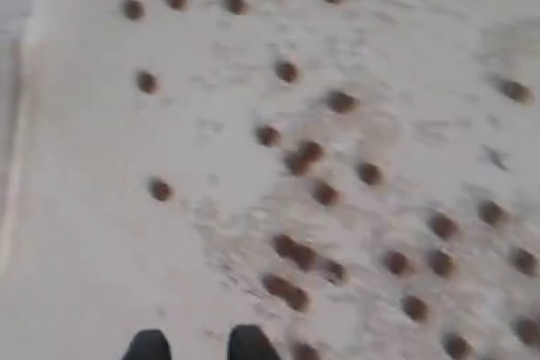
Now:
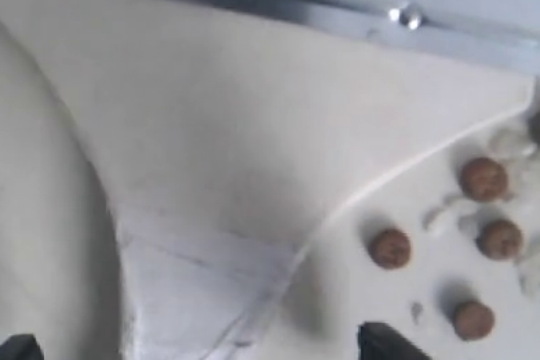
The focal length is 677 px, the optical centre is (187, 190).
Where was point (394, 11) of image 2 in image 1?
out of view
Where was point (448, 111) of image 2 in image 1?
out of view
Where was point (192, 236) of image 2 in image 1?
out of view
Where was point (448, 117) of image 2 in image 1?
out of view
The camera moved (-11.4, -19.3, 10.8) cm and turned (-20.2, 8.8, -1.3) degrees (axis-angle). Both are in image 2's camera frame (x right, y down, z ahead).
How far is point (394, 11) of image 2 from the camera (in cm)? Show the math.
Same point in image 1: out of view, so can't triangulate
Depth ≈ 10.6 cm
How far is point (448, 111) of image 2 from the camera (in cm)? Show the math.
Same point in image 1: out of view, so can't triangulate
Depth ≈ 11.0 cm
